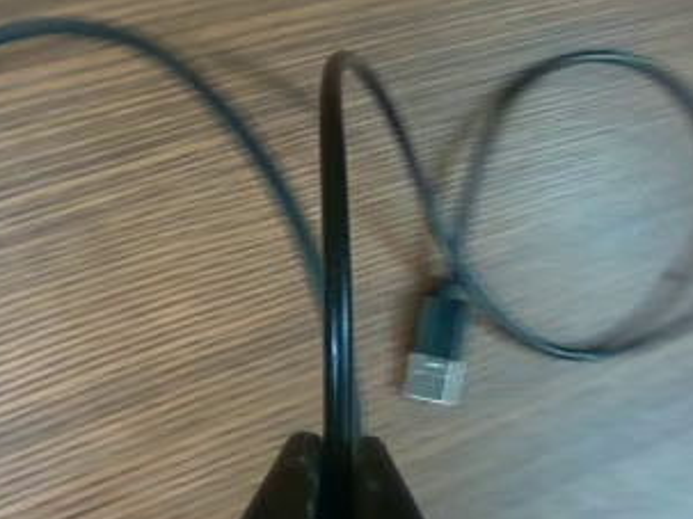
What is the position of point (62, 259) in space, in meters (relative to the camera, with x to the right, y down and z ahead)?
(-0.070, 0.000, 0.183)

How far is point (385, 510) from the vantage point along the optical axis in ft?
0.24

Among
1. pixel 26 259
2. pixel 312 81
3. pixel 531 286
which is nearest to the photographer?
pixel 26 259

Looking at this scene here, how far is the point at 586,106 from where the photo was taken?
22.8 centimetres

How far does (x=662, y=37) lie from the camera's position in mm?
237

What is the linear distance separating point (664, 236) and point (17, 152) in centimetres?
19.3

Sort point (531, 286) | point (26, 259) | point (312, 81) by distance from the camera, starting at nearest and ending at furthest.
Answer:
point (26, 259)
point (312, 81)
point (531, 286)

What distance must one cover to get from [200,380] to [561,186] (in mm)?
121

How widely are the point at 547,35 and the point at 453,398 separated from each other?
0.11 m

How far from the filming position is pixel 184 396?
0.19 meters

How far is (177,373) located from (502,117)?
0.387 ft

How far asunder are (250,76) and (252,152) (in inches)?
0.80

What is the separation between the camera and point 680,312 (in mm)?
242

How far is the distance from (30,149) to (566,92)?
154 millimetres

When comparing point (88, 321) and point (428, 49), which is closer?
point (88, 321)

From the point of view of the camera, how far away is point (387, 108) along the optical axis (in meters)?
0.21

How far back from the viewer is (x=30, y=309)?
0.18m

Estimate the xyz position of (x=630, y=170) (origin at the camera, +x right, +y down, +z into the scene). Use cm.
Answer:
(9.0, -2.9, 23.4)

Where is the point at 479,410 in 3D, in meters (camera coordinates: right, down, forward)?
(0.039, 0.044, 0.221)

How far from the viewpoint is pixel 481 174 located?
218 mm

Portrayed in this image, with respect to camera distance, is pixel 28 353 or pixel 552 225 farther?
pixel 552 225

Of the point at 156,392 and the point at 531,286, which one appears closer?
the point at 156,392

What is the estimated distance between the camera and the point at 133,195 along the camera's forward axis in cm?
18.7
